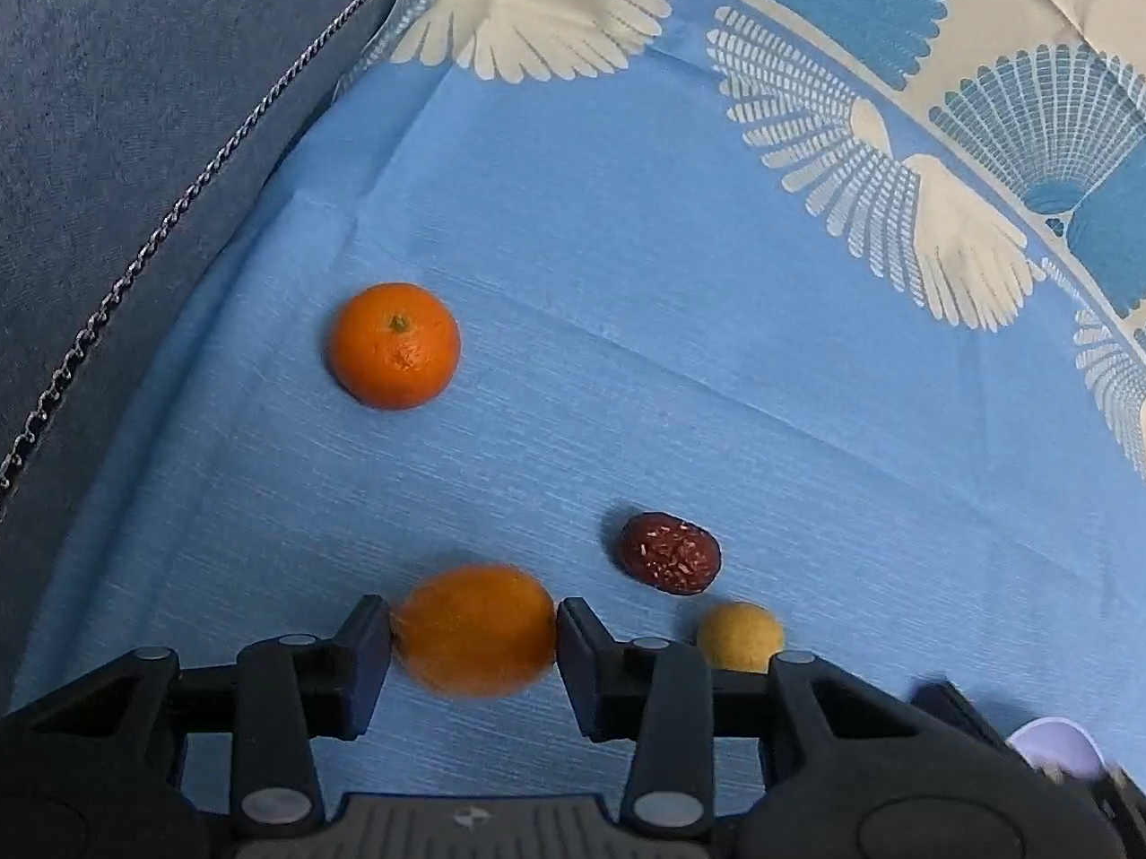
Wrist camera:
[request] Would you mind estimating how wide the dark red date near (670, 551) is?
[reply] Somewhere near 2.3 centimeters.
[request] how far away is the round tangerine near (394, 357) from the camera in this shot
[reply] Roughly 18.8 centimeters.
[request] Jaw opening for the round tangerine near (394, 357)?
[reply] Somewhere near 4.0 centimeters.
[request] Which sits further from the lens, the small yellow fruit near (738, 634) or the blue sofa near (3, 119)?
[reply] The farther one is the small yellow fruit.
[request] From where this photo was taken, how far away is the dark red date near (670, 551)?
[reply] Somewhere near 19.4 centimeters.
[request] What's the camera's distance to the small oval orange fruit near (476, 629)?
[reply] About 14.3 centimeters.
